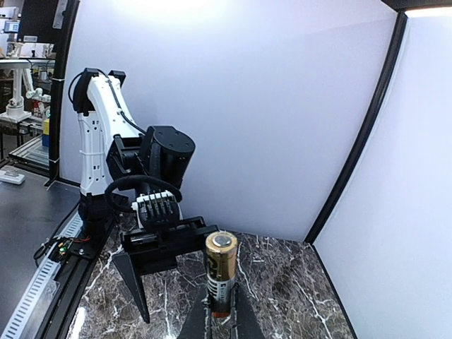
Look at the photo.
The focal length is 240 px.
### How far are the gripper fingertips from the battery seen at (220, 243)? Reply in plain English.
Roughly 2.9cm.

